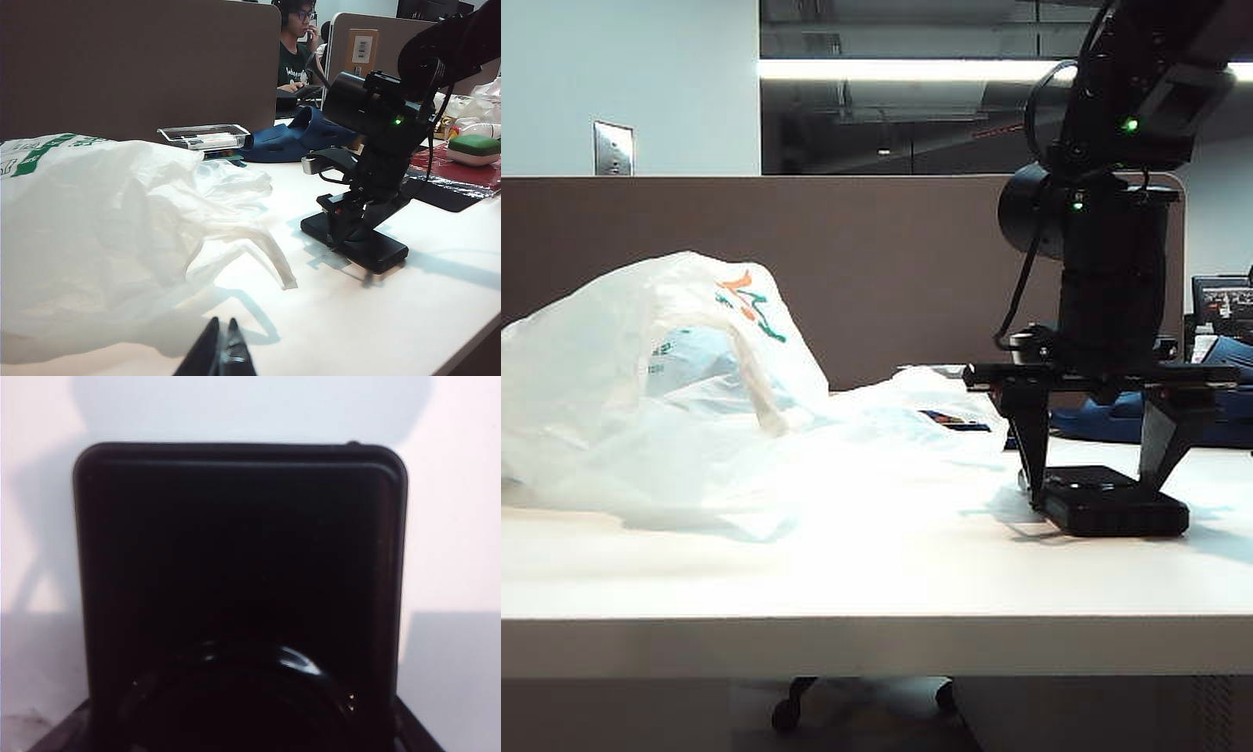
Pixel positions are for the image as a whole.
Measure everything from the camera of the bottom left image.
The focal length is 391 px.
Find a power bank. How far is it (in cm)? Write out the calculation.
Position in the image: (240, 571)
Edges: (83, 597), (400, 597)
Span in the image = 400 − 83 = 317 px
Physical span ≈ 7.0 cm
Distance from the camera = focal length × physical span / span in the image = 391 × 7.0 / 317 = 8.6 cm
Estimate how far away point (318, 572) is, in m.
0.082
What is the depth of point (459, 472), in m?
0.096
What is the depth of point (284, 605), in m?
0.083
